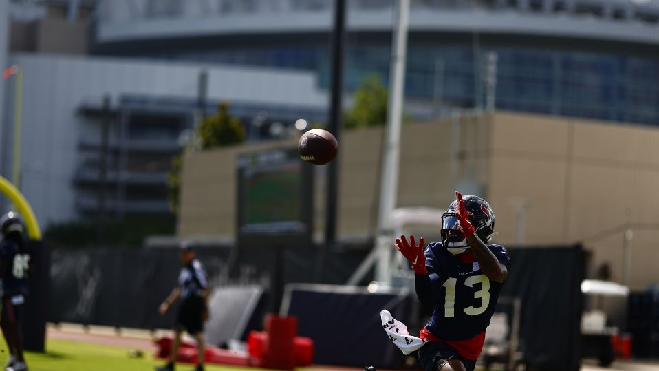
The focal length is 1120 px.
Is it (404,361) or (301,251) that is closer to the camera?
(404,361)

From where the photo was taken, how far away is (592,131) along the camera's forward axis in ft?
102

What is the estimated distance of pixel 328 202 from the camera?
2643cm

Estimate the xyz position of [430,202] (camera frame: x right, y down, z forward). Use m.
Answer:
(3.01, 0.51, 33.09)

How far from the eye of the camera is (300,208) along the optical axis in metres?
23.2

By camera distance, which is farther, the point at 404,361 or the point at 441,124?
the point at 441,124

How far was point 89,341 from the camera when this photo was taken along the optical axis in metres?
27.4

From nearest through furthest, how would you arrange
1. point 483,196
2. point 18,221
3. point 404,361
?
point 18,221
point 404,361
point 483,196

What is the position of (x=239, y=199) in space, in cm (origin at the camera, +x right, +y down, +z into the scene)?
(-204, 31, 2523)

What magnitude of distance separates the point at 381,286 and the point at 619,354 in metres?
7.17

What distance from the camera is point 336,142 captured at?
9.29 m

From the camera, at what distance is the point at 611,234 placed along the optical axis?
103ft

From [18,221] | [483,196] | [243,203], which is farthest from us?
[483,196]

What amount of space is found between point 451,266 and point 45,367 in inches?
441

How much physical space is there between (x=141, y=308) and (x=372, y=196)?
8042 millimetres

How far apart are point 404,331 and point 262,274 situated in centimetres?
2103

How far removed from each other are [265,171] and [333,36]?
14.6 ft

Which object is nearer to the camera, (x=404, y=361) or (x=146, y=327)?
(x=404, y=361)

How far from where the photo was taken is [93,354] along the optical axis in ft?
70.5

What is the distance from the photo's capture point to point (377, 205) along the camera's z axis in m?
34.0

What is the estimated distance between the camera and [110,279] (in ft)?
111

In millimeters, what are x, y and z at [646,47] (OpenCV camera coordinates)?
(22622, -9851, 79720)

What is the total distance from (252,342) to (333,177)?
22.7ft
